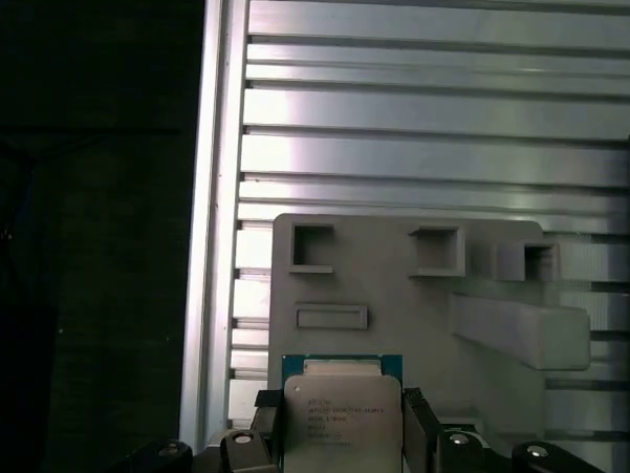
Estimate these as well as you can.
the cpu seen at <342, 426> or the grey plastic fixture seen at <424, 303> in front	The cpu.
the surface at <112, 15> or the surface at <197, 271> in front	The surface at <197, 271>.
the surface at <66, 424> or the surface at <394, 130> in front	The surface at <394, 130>.
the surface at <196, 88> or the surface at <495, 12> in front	The surface at <495, 12>.
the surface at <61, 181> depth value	120.8cm.
